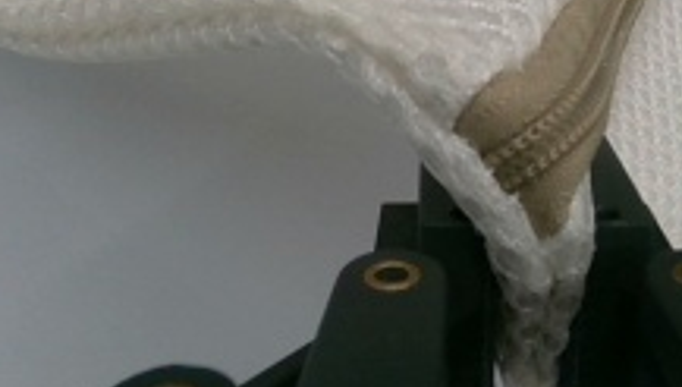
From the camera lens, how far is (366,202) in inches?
5.56

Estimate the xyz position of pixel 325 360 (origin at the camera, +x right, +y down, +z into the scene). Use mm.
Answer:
(-1, 14, 61)

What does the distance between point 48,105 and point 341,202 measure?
0.064m

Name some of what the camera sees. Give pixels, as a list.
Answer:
- tan zipper [586,92]

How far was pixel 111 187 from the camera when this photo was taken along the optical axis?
0.142m

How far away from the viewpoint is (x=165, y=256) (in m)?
0.137

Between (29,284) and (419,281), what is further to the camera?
(29,284)

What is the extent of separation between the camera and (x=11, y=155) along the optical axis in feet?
0.470

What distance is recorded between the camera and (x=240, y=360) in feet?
0.428

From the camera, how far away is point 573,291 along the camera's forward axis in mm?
74

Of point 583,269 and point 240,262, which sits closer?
point 583,269

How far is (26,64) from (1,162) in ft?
0.066

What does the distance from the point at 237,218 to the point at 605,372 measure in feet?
0.279

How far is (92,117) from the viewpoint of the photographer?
0.149 metres

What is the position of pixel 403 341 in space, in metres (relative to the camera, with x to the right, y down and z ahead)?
(0.006, 0.013, 0.062)

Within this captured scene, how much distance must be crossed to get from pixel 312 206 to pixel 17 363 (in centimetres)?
5.8

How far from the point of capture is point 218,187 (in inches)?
5.72
